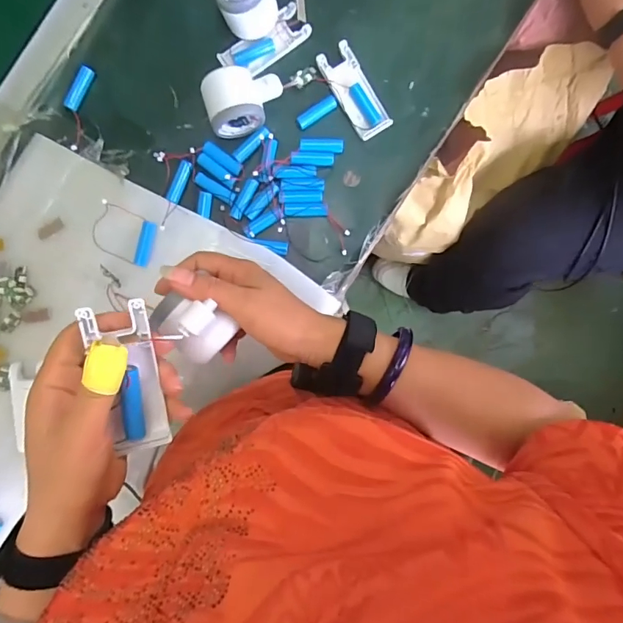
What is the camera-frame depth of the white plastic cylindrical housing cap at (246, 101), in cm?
49.1
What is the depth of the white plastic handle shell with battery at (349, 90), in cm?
50.9
